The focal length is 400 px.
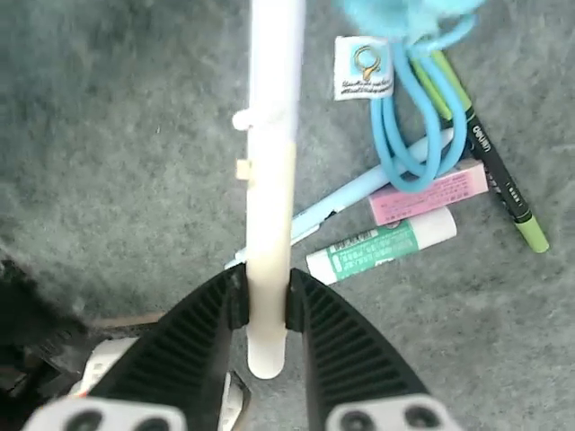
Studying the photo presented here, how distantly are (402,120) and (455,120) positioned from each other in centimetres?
2.6

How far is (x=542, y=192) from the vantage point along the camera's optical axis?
22.8 centimetres

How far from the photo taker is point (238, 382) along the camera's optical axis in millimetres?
286

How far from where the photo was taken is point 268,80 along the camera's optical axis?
0.102 m

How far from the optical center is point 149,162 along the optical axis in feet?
0.764

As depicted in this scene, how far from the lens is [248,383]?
0.290m

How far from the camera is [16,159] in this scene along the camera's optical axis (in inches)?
9.29

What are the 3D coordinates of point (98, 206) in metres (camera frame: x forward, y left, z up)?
(0.244, 0.118, 0.005)

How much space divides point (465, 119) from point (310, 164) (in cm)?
8.4

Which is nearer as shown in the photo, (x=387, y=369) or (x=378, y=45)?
(x=387, y=369)

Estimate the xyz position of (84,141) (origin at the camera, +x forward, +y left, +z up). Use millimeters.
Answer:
(230, 119, 42)

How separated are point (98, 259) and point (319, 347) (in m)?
0.204

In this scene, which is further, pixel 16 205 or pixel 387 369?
pixel 16 205

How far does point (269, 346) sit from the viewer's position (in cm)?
13.3

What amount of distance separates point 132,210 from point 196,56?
0.320 feet

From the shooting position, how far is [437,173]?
0.710ft

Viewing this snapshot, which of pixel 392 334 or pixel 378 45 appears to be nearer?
pixel 378 45

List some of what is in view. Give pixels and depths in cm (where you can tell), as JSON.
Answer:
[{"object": "white tag", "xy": [365, 68], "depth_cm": 20.5}, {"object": "green-and-white tube", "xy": [381, 247], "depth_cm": 23.6}, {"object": "looped blue cord", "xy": [394, 134]}, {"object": "pale blue pen", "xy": [358, 192], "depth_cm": 22.6}, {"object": "grey felt mat", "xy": [108, 134], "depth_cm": 22.8}, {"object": "pink block eraser", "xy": [430, 192], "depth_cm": 22.1}]
